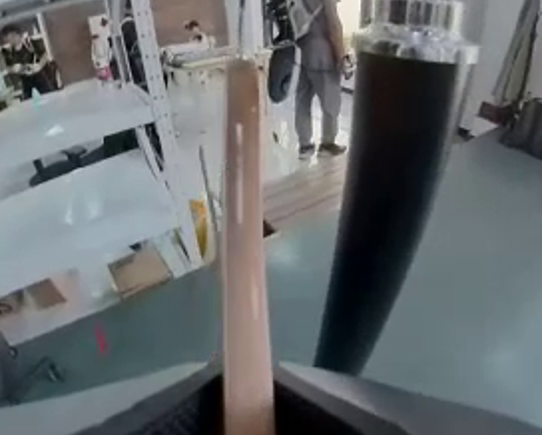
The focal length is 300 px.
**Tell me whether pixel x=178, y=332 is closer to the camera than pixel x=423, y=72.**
no

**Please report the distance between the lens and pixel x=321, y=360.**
279 millimeters

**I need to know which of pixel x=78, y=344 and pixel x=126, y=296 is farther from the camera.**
pixel x=126, y=296

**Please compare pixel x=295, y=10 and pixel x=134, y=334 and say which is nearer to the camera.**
pixel x=134, y=334

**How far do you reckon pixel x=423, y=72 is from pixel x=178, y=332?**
1130 millimeters

